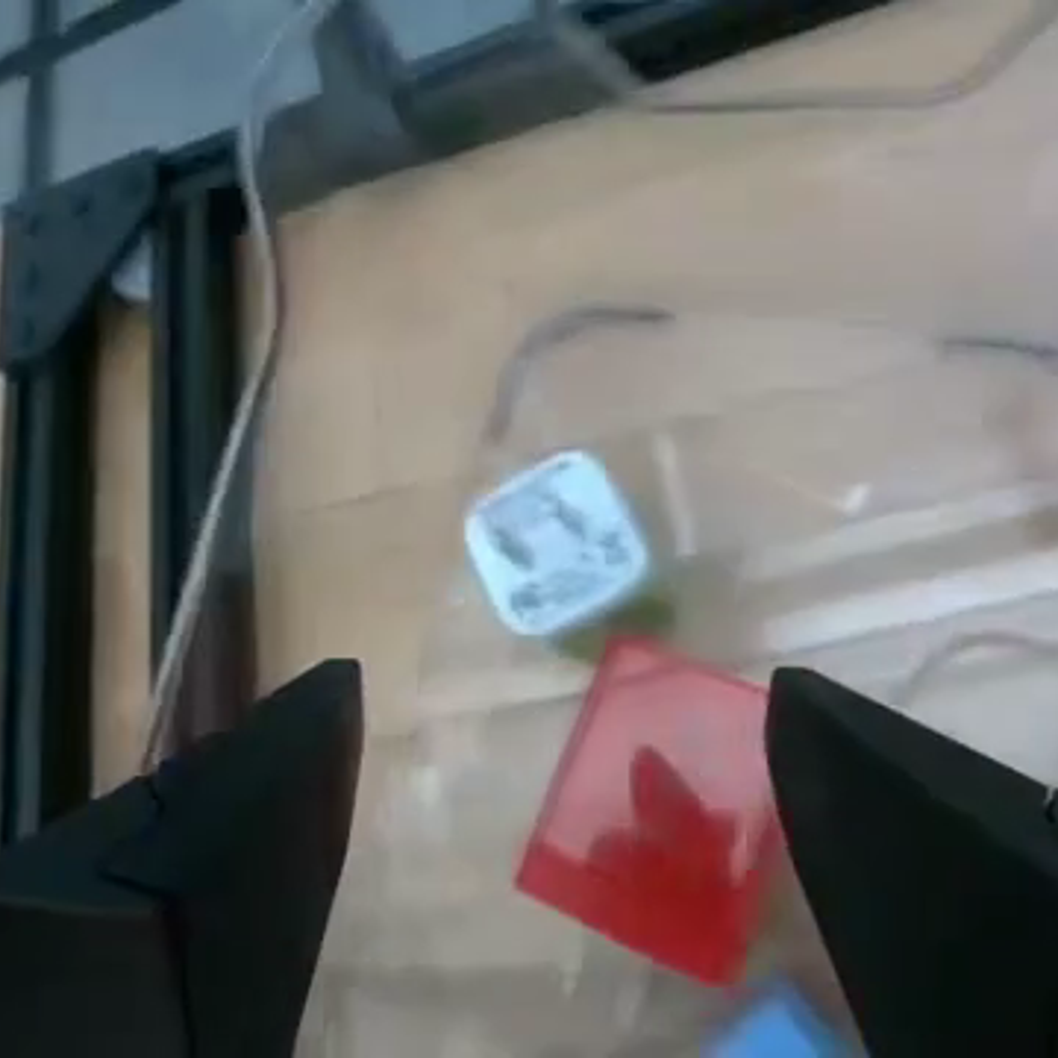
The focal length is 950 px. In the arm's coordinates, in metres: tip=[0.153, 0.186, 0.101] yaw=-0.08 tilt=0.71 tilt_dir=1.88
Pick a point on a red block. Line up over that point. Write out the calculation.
Red block: pixel (659, 815)
Spot straight below the gripper: (662, 757)
Error right in the picture ≈ -0.001 m
Error up in the picture ≈ -0.010 m
Picture right, in the arm's axes = (cos(yaw), sin(yaw)) = (cos(-0.08), sin(-0.08)) = (0.997, -0.080)
Picture up, in the arm's axes = (-sin(yaw), cos(yaw)) = (0.080, 0.997)
Move = error right × picture right + error up × picture up = -0.001 × (0.997, -0.080) + (-0.010) × (0.080, 0.997) = (-0.002, -0.010) m
Target = tip + move = (0.153, 0.186) + (-0.002, -0.010) = (0.151, 0.176) m
Length of the move = √((-0.002)² + (-0.010)²) = 0.010 m
Lined up already (within 0.02 m)? 0.010 < 0.02, so yes
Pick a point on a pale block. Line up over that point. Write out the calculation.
Pale block: pixel (551, 551)
Spot straight below the gripper: (662, 757)
Error right in the picture ≈ -0.017 m
Error up in the picture ≈ 0.041 m
Picture right, in the arm's axes = (cos(yaw), sin(yaw)) = (cos(-0.08), sin(-0.08)) = (0.997, -0.080)
Picture up, in the arm's axes = (-sin(yaw), cos(yaw)) = (0.080, 0.997)
Move = error right × picture right + error up × picture up = -0.017 × (0.997, -0.080) + 0.041 × (0.080, 0.997) = (-0.014, 0.042) m
Target = tip + move = (0.153, 0.186) + (-0.014, 0.042) = (0.139, 0.228) m
Length of the move = √((-0.014)² + 0.042²) = 0.044 m
Lined up already (within 0.02 m)? 0.044 ≥ 0.02, so no
